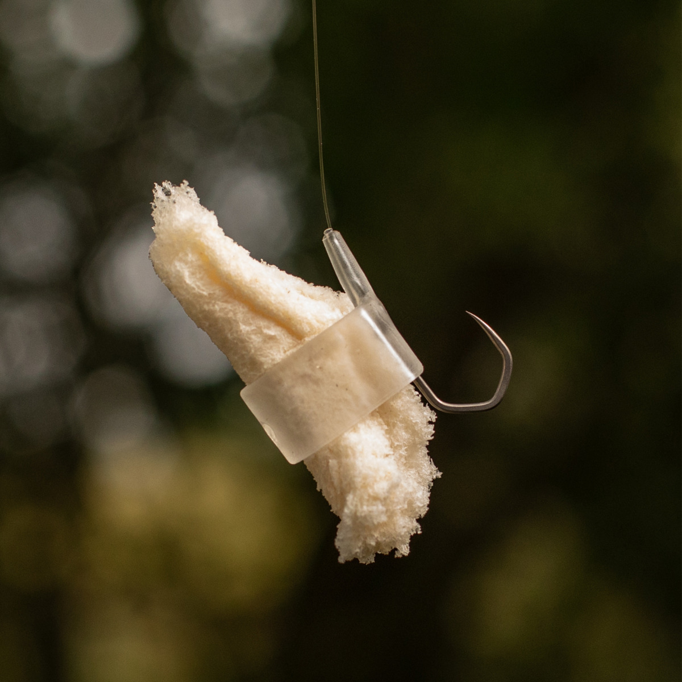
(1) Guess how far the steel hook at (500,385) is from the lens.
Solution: 8.4 cm
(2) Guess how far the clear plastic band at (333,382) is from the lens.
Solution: 7.6 cm
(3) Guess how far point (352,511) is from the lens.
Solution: 7.6 cm
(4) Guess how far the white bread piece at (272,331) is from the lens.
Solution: 7.9 cm
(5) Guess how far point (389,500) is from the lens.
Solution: 7.7 cm
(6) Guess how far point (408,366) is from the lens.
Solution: 7.7 cm
